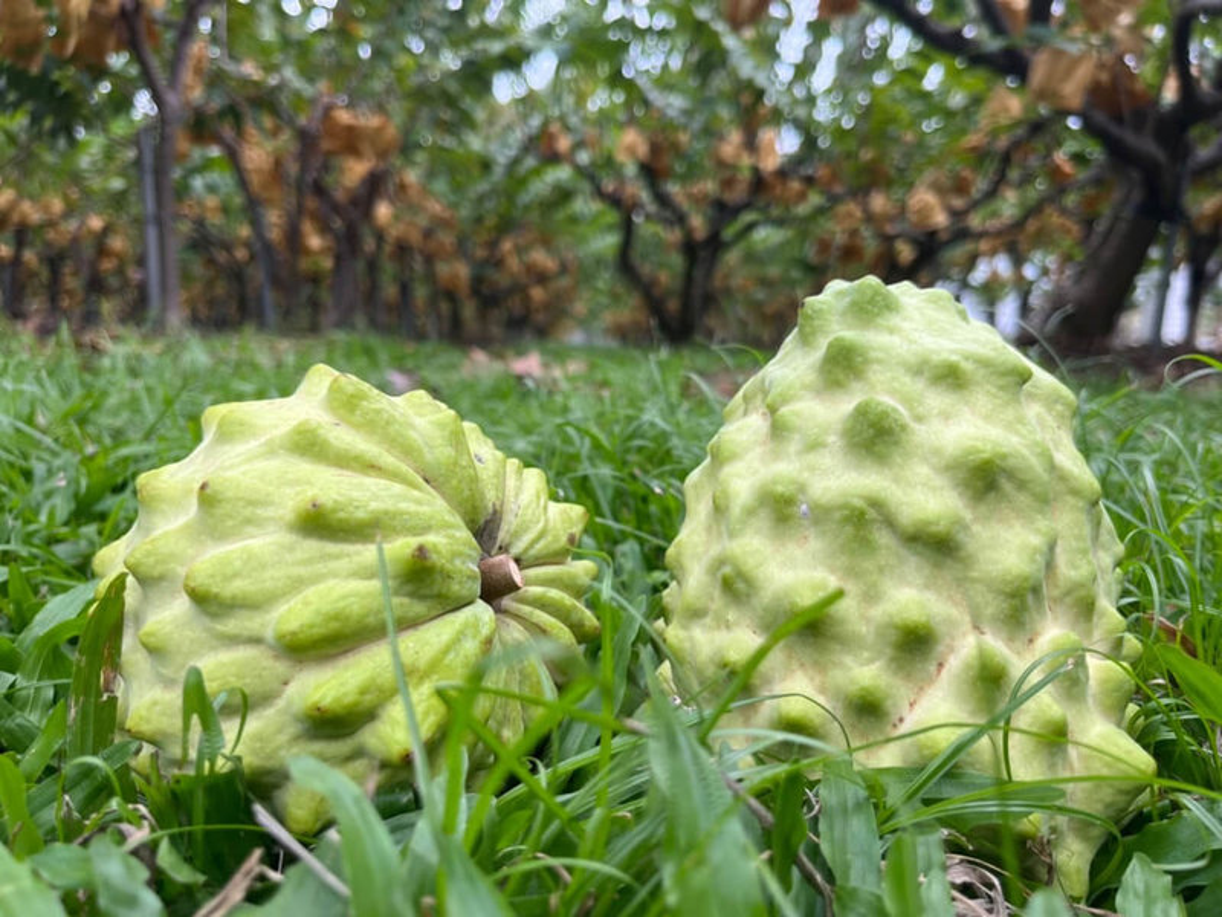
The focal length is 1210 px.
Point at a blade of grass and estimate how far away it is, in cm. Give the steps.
Position in the image: (96, 674)
Edge pixels: (84, 754), (116, 576)
Size in the image = √((116 - 84)² + (754 - 576)²) = 181 px
True size ≈ 4.1 cm
Distance from the camera = focal length × true size / size in the image = 1210 × 4.1 / 181 = 27.4 cm
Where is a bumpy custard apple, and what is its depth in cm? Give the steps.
Position in the image: (911, 554)
Edge pixels: (778, 352), (1099, 842)
Size in the image = √((1099 - 778)² + (842 - 352)²) = 586 px
True size ≈ 13.2 cm
Distance from the camera = focal length × true size / size in the image = 1210 × 13.2 / 586 = 27.3 cm
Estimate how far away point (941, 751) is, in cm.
26.1
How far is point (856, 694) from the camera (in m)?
0.263
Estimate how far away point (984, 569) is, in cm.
26.9
